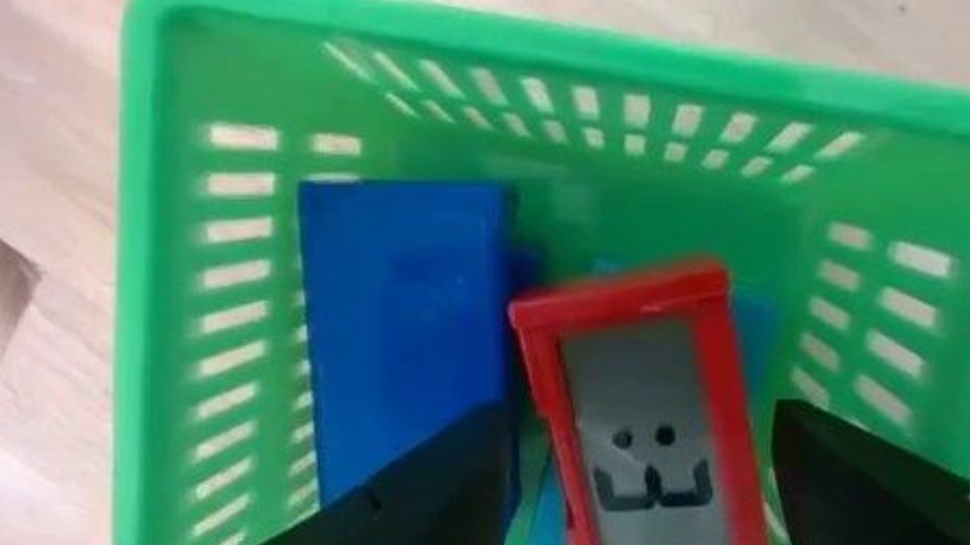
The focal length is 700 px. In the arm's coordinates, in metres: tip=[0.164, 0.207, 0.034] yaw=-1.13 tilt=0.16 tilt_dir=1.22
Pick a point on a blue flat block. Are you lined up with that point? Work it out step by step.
Blue flat block: at (400, 327)
Spot straight below the gripper: (640, 425)
Error right in the picture ≈ -0.040 m
Error up in the picture ≈ 0.013 m
Picture right, in the arm's axes = (cos(yaw), sin(yaw)) = (cos(-1.13), sin(-1.13)) = (0.427, -0.904)
Picture up, in the arm's axes = (-sin(yaw), cos(yaw)) = (0.904, 0.427)
Move = error right × picture right + error up × picture up = -0.040 × (0.427, -0.904) + 0.013 × (0.904, 0.427) = (-0.005, 0.042) m
New position = tip + move = (0.164, 0.207) + (-0.005, 0.042) = (0.159, 0.249) m
Distance to move = √((-0.005)² + 0.042²) = 0.042 m
Lined up (within 0.02 m)? 0.042 ≥ 0.02, so no
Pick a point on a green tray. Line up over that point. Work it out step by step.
Green tray: at (228, 241)
Spot straight below the gripper: (640, 425)
Error right in the picture ≈ -0.065 m
Error up in the picture ≈ 0.028 m
Picture right, in the arm's axes = (cos(yaw), sin(yaw)) = (cos(-1.13), sin(-1.13)) = (0.427, -0.904)
Picture up, in the arm's axes = (-sin(yaw), cos(yaw)) = (0.904, 0.427)
Move = error right × picture right + error up × picture up = -0.065 × (0.427, -0.904) + 0.028 × (0.904, 0.427) = (-0.002, 0.071) m
New position = tip + move = (0.164, 0.207) + (-0.002, 0.071) = (0.162, 0.278) m
Distance to move = √((-0.002)² + 0.071²) = 0.071 m
Lined up to begin with (within 0.02 m)? 0.071 ≥ 0.02, so no
